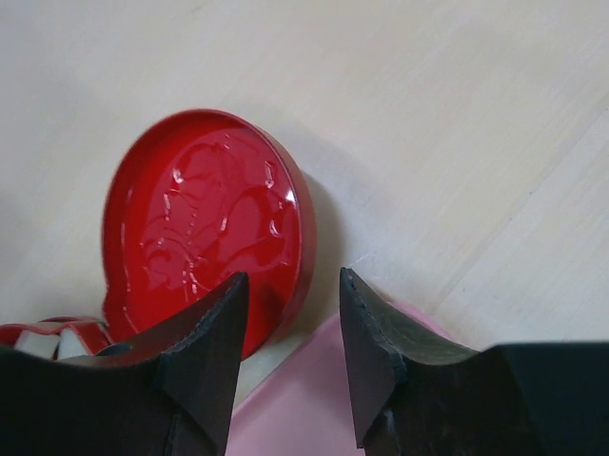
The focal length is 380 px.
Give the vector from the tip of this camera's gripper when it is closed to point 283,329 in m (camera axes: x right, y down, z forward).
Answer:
(-0.004, 0.020, 0.002)

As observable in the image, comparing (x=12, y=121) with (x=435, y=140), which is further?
(x=12, y=121)

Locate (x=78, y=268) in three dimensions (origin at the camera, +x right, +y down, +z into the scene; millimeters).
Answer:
(-137, 23, 224)

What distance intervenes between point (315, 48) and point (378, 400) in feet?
0.631

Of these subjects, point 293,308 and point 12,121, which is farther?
point 12,121

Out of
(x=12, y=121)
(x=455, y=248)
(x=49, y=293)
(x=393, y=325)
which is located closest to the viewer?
(x=393, y=325)

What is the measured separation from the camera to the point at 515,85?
17.4 cm

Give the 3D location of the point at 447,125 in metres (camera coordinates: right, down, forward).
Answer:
(0.068, -0.050, 0.180)

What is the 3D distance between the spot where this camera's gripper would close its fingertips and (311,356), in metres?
0.048

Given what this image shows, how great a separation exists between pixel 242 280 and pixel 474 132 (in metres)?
0.128

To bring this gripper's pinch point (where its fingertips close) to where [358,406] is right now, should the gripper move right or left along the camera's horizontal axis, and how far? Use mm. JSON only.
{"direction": "right", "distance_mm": 18}

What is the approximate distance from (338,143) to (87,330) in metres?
0.154

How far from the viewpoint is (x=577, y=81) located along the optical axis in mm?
167

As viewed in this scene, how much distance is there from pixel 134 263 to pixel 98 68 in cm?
15.6

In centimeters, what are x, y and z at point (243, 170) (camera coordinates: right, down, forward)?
(-2.6, -2.5, 15.7)

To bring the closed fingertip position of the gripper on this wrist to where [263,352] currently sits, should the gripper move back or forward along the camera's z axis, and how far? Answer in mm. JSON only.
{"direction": "forward", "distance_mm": 35}

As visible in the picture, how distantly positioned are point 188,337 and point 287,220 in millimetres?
75

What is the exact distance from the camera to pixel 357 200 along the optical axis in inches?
7.28

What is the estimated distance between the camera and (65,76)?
258 millimetres

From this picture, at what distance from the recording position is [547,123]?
16.7 centimetres

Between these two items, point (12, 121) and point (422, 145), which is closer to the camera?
point (422, 145)

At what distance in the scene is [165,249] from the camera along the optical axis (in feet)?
0.559

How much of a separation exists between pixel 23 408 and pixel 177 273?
13.6 centimetres

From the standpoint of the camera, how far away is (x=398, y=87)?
0.190 metres

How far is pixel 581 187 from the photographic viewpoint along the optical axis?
159mm

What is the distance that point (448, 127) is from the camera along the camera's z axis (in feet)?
0.588

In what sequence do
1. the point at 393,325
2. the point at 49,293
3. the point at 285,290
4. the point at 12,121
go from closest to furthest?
the point at 393,325, the point at 285,290, the point at 49,293, the point at 12,121
